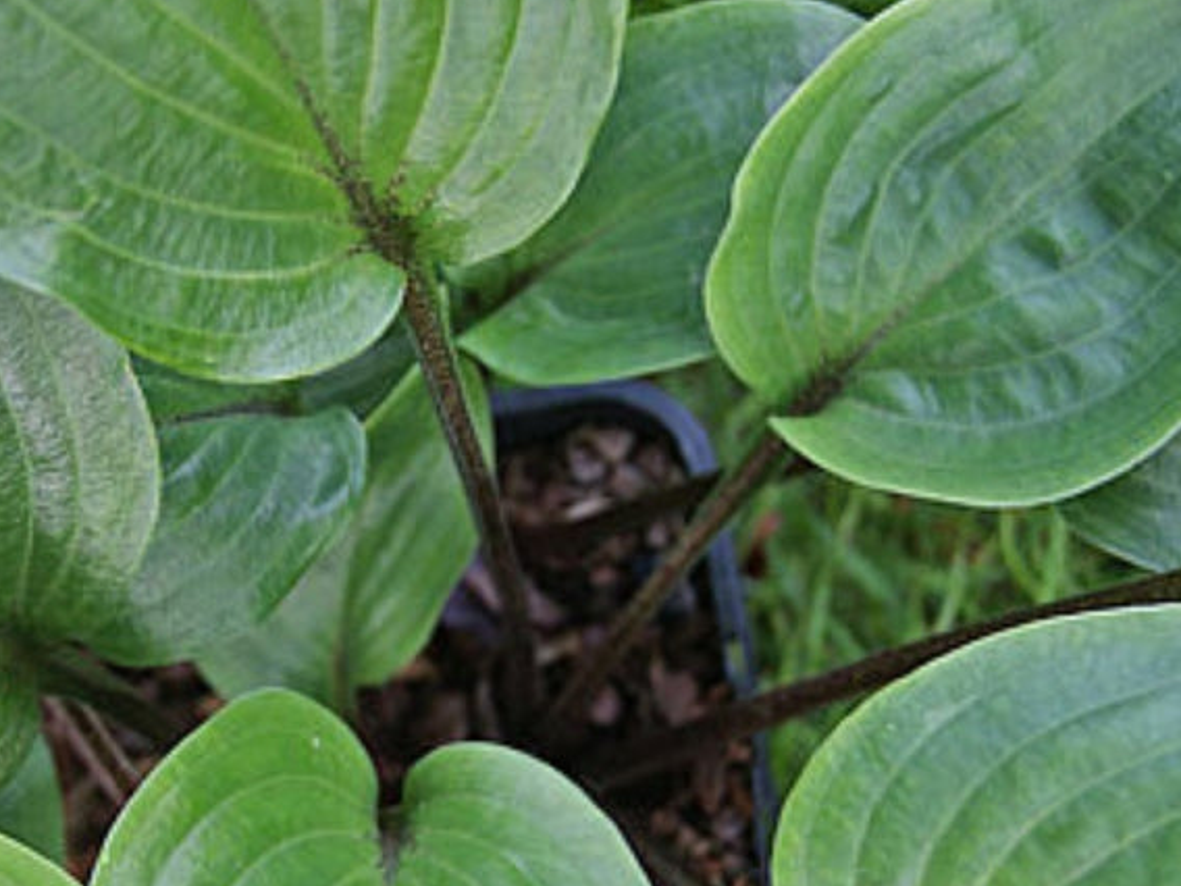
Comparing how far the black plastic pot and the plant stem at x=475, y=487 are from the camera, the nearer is the plant stem.
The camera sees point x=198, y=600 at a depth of 0.474 metres.
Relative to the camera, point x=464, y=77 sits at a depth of 0.421 metres.
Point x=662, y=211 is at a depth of 0.508 metres.
